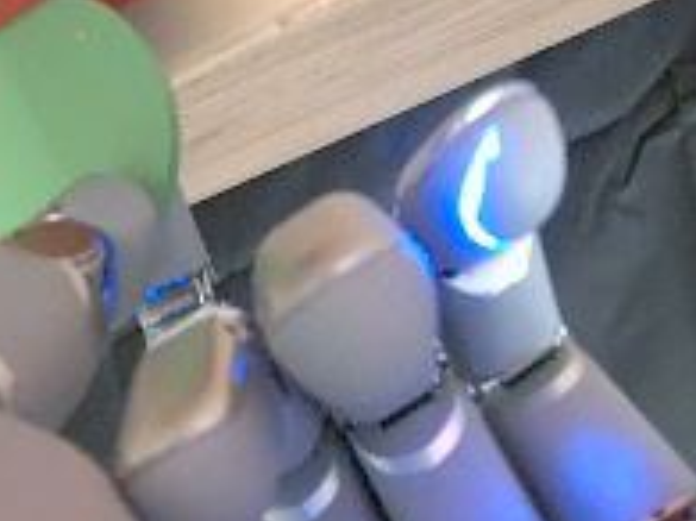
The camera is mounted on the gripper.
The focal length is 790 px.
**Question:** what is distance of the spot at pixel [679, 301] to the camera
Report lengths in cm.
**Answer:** About 50.0 cm

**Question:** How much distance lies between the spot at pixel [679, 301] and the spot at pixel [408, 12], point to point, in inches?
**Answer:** About 9.2 in

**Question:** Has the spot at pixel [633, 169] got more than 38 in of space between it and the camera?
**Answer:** No

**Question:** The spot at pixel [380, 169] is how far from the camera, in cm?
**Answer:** About 53.3 cm

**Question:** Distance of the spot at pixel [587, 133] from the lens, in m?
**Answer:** About 0.516 m

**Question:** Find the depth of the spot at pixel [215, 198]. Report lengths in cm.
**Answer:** About 55.3 cm

